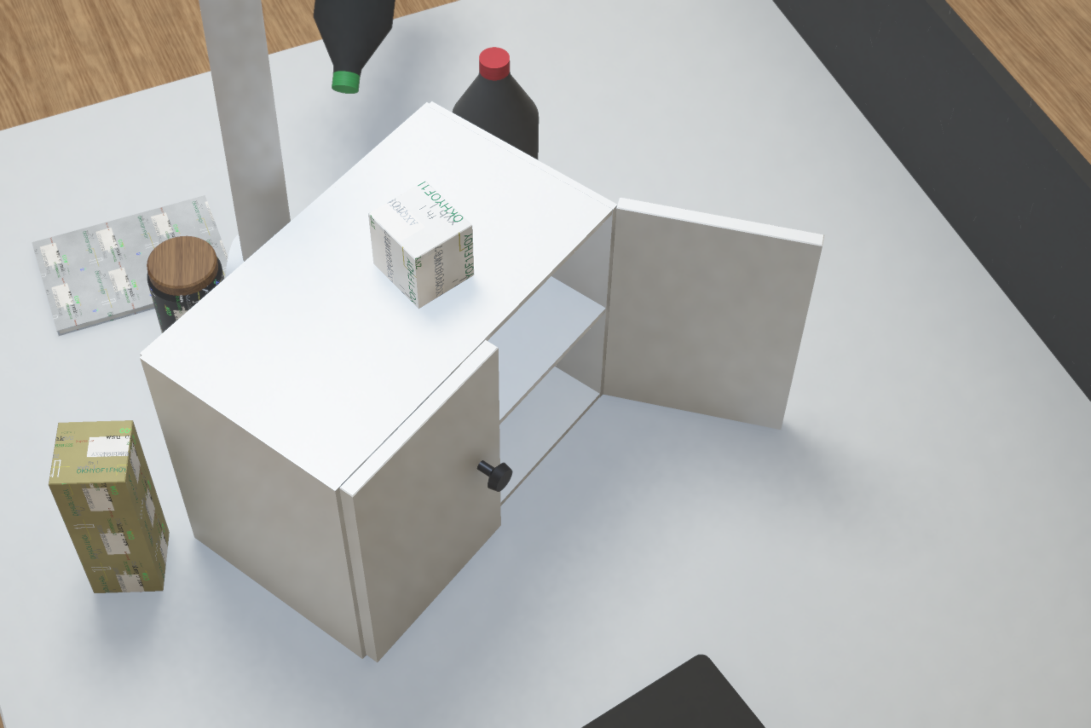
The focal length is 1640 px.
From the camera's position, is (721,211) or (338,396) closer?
(338,396)

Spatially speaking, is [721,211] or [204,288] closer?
[204,288]

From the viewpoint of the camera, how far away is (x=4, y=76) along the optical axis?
310.9 centimetres

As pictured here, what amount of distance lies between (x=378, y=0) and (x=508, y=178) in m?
0.38

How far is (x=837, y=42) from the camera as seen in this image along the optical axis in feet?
6.52

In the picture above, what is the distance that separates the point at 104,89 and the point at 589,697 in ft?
6.49

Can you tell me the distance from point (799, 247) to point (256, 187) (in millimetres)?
495

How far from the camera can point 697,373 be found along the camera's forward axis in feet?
5.45

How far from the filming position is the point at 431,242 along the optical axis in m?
1.38

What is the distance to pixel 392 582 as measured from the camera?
1.47m

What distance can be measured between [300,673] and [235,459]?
247 millimetres

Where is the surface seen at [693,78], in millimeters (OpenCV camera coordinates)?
(182, -351, 2020)

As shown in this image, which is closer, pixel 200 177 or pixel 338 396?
pixel 338 396

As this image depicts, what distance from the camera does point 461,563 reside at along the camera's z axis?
5.208ft

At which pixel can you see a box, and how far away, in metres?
(422, 244), 1.375 metres

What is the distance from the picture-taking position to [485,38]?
2.06 m

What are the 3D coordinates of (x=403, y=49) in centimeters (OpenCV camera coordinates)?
(-17.7, -39.3, 204.5)

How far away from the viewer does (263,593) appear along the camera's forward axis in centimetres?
158.1
